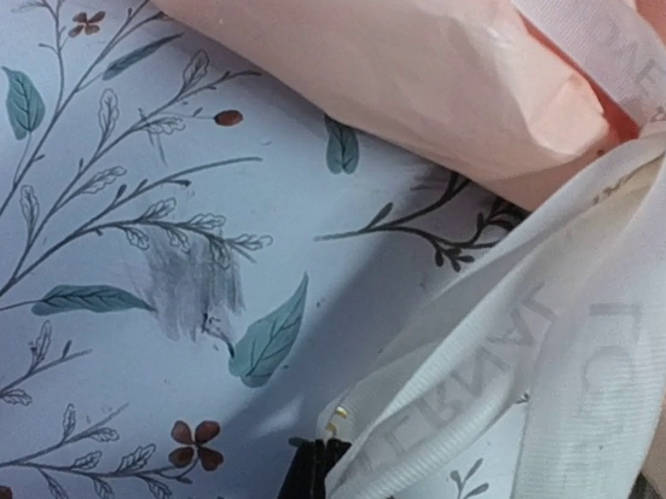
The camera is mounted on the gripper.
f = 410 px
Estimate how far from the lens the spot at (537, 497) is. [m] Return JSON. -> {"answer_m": 0.061}
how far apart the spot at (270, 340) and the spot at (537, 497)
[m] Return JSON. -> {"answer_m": 0.072}
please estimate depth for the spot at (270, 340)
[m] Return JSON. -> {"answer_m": 0.102}
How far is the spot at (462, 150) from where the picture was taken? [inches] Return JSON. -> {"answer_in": 3.8}
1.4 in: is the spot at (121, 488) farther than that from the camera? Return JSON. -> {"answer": true}
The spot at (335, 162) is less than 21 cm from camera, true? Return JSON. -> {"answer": true}
